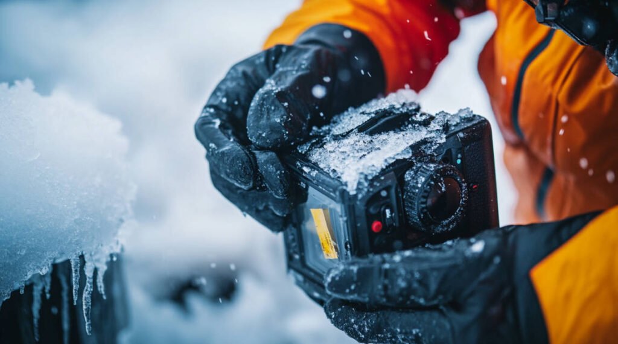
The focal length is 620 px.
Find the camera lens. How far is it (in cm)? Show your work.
Pixel: (434, 197)
Edges: (432, 163), (436, 232)
Span in the image = sqrt((436 - 432)**2 + (232 - 163)**2) = 69 px
Real span ~ 3.9 cm
Distance from the camera = focal length * real span / span in the image = 620 * 3.9 / 69 = 35.0 cm
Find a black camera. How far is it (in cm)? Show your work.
Pixel: (388, 185)
Edges: (284, 232), (490, 142)
Span in the image = sqrt((490 - 284)**2 + (232 - 142)**2) = 225 px
Real span ~ 13.4 cm
Distance from the camera = focal length * real span / span in the image = 620 * 13.4 / 225 = 36.9 cm
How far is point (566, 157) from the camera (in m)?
0.477
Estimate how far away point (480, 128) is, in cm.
37.7
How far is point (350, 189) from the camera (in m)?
0.346
